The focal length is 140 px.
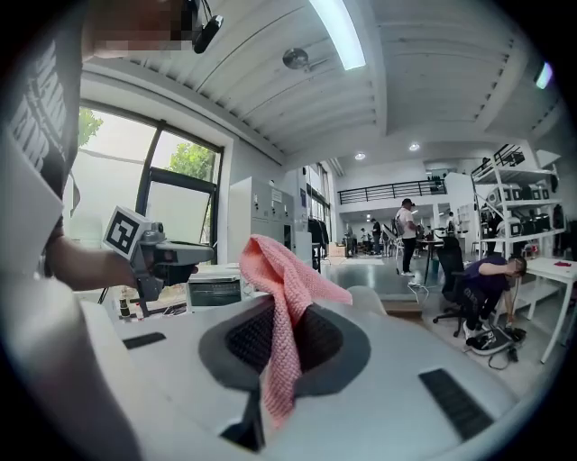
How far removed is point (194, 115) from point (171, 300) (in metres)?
2.269

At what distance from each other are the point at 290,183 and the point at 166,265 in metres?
2.876

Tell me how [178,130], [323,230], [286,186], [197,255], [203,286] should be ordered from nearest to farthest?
[197,255] → [203,286] → [178,130] → [286,186] → [323,230]

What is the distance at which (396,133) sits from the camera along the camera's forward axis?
4.842ft

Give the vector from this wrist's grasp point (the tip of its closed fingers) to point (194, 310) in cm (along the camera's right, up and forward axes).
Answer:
(-54.6, -42.6, 52.9)

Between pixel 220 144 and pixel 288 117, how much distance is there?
41.32 inches

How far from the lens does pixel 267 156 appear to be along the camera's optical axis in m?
2.233

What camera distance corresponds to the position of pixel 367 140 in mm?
1716

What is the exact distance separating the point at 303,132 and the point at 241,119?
979mm

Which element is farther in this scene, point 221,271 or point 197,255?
point 221,271

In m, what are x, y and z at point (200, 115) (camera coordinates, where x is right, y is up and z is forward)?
(-1.075, 1.388, 1.203)

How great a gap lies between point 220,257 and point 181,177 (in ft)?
3.627

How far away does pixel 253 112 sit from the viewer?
1.484m

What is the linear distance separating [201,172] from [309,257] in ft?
7.025

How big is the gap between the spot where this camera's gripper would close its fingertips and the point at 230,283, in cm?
75.8

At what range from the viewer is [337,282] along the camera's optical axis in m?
2.518

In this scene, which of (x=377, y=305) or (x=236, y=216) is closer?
(x=377, y=305)

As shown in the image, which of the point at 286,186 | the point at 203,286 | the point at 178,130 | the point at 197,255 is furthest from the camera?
the point at 286,186

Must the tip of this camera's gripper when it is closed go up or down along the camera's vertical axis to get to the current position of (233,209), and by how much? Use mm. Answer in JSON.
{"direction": "up", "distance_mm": 274}

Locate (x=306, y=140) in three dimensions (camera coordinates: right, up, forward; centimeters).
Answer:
(30.3, 153.7, 209.8)

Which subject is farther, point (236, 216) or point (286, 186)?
point (286, 186)

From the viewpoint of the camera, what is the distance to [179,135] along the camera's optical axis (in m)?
1.266

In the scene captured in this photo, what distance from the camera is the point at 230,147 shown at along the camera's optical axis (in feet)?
5.409

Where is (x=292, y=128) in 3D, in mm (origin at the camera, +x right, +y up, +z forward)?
(63, 1557, 1824)

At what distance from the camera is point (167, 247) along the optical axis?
0.174 metres

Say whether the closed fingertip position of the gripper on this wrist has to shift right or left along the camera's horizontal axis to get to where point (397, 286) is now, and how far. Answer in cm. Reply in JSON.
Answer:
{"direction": "right", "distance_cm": 188.8}

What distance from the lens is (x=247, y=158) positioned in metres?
1.864
